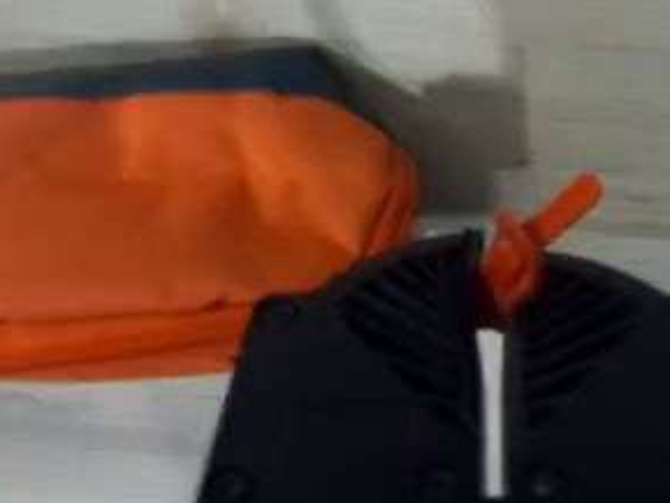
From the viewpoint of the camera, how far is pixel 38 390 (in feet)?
1.104

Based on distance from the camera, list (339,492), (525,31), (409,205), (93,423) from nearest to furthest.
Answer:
1. (339,492)
2. (409,205)
3. (525,31)
4. (93,423)

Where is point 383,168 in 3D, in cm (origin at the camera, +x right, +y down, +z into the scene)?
(1.2, -2.0, 20.7)

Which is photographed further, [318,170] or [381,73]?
[381,73]

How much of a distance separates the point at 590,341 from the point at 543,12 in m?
0.108

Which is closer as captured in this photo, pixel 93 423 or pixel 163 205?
pixel 163 205

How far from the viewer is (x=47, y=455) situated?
0.353 m

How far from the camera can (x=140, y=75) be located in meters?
0.243

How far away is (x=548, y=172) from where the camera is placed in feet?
0.819

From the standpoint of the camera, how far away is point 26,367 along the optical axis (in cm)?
20.3

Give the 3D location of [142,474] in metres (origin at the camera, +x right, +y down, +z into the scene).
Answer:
(-0.071, 0.084, 0.348)

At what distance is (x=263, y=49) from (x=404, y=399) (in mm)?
137

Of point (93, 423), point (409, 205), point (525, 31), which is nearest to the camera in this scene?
point (409, 205)

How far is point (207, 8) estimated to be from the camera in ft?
0.813

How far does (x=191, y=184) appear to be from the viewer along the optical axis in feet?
0.703

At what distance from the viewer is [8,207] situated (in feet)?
0.691

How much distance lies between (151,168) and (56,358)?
0.050 m

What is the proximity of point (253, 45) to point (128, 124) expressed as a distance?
45 millimetres

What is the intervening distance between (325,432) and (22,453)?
24.9 centimetres

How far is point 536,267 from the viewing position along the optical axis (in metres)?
0.177

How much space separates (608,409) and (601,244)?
0.132 m

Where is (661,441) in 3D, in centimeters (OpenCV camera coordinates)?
(5.0, 3.0, 12.8)

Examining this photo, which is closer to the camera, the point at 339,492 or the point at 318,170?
the point at 339,492
